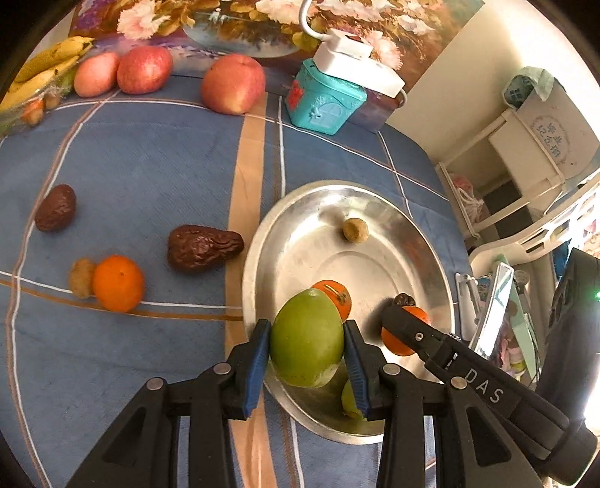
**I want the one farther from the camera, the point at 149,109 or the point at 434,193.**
Of the two, the point at 149,109 and the point at 434,193, the farther is the point at 434,193.

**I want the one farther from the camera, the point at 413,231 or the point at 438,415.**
Of the two, the point at 413,231 and the point at 438,415, the farther is the point at 413,231.

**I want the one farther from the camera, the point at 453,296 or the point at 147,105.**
Of the two, the point at 453,296 and the point at 147,105, the farther is the point at 453,296.

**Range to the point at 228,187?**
The point at 228,187 appears at a camera distance of 17.9 cm.

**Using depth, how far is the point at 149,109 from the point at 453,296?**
Between the point at 149,109 and the point at 453,296, the distance is 47.3 cm.

